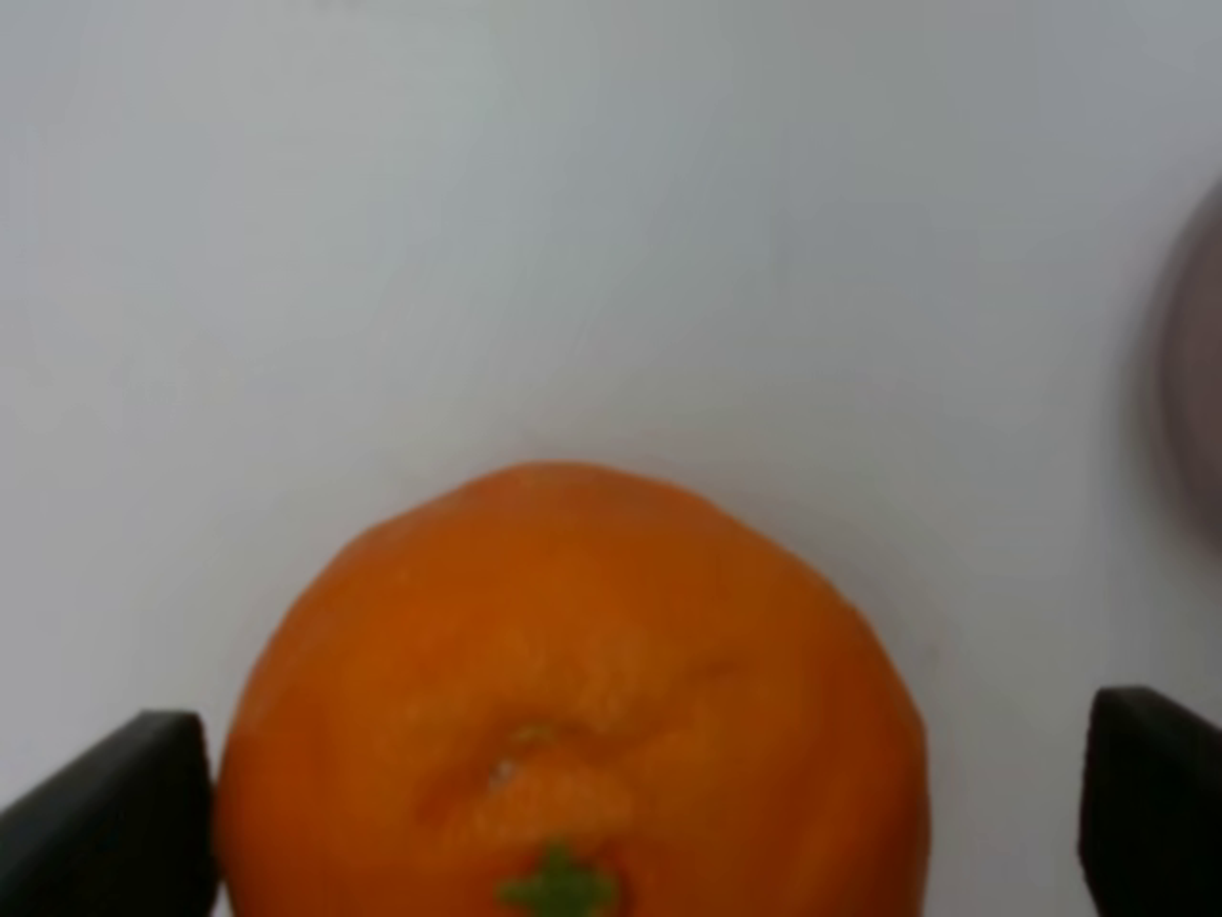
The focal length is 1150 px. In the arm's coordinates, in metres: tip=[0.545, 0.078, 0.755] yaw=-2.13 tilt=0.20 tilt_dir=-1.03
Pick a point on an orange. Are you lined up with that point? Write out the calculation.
Orange: at (575, 690)
Spot straight below the gripper: (653, 762)
Offset right in the image ≈ -0.009 m
Offset up in the image ≈ 0.017 m
Image right, in the arm's axes = (cos(yaw), sin(yaw)) = (cos(-2.13), sin(-2.13)) = (-0.531, -0.848)
Image up, in the arm's axes = (-sin(yaw), cos(yaw)) = (0.848, -0.531)
Move = offset right × image right + offset up × image up = -0.009 × (-0.531, -0.848) + 0.017 × (0.848, -0.531) = (0.019, -0.001) m
Goal = tip + move = (0.545, 0.078) + (0.019, -0.001) = (0.564, 0.077) m
Length of the move = √(0.019² + (-0.001)²) = 0.019 m
Lined up (within 0.02 m)? 0.019 < 0.02, so yes
